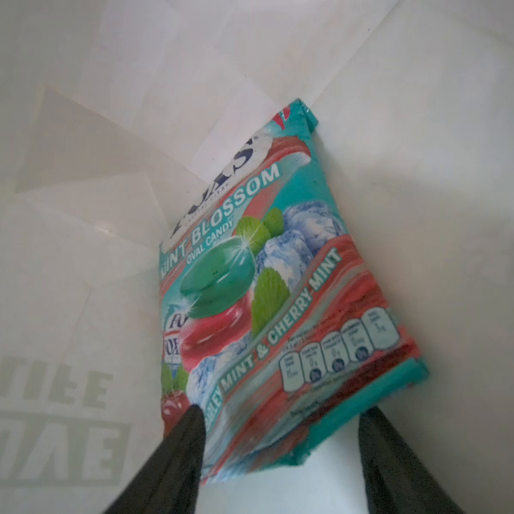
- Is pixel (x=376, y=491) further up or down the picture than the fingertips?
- Down
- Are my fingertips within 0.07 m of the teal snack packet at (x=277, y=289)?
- Yes
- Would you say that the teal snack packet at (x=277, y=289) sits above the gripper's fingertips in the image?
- Yes
